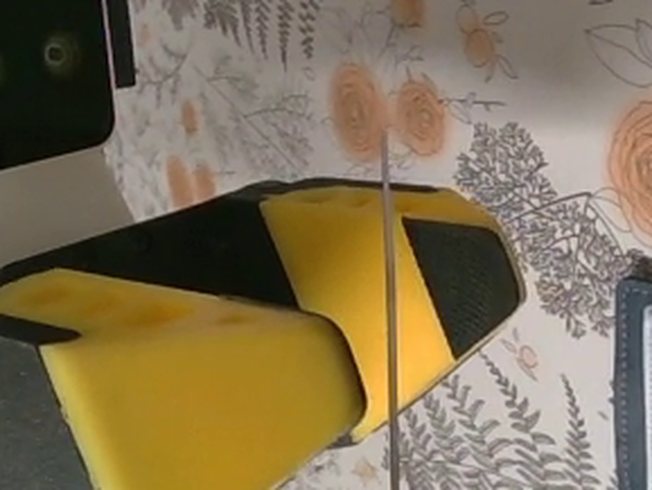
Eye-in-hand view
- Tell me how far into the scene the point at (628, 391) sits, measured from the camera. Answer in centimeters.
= 24.4
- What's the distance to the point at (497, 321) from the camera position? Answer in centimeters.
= 15.9
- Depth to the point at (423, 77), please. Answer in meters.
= 0.302
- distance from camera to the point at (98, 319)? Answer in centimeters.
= 12.9
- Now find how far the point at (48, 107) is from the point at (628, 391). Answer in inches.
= 6.7
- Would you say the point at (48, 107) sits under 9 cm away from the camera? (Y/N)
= N
